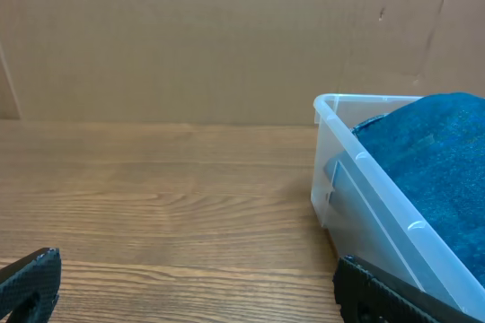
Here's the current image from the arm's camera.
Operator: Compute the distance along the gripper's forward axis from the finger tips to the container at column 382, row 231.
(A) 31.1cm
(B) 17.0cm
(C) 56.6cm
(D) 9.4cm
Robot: D
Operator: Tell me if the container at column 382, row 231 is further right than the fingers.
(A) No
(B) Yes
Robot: B
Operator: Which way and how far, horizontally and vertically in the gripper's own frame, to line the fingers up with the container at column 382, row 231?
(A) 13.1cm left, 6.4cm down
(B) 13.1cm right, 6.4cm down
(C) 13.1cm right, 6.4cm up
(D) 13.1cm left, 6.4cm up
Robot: B
